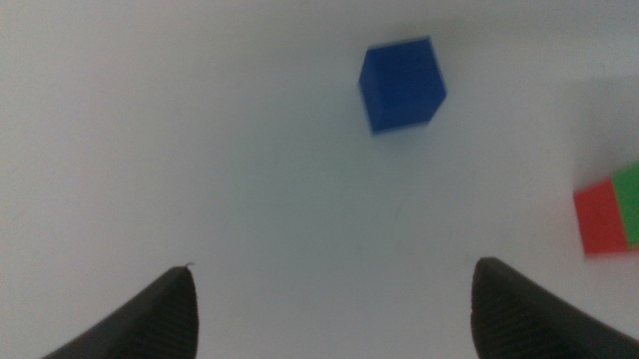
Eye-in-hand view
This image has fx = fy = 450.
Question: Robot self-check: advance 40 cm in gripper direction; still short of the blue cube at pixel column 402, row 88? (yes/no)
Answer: no

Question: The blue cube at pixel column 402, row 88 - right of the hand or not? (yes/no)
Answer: yes

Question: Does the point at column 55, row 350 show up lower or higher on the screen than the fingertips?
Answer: lower

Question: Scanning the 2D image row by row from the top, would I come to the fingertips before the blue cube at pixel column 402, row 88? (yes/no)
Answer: no

